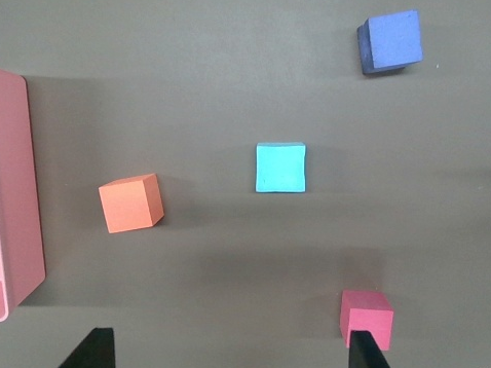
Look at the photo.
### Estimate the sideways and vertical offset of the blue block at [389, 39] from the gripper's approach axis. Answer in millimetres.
Shift 163 mm to the right and 210 mm up.

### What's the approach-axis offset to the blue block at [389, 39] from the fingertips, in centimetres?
32.1 cm more.

